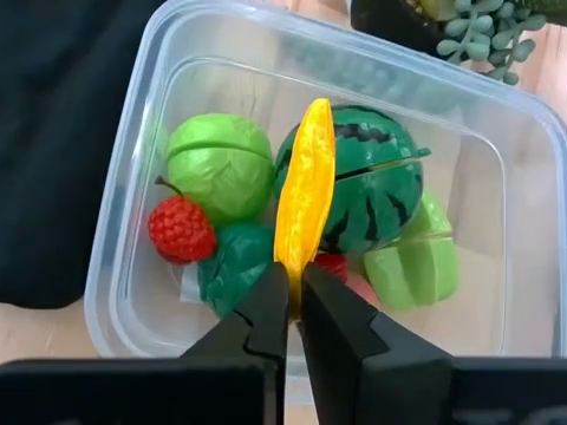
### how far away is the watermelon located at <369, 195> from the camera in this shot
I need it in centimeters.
13.8 cm

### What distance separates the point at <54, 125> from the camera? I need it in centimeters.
16.4 cm

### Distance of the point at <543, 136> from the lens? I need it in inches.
6.5 in

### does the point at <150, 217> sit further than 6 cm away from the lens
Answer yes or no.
yes

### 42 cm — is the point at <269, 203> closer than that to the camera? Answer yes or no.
yes

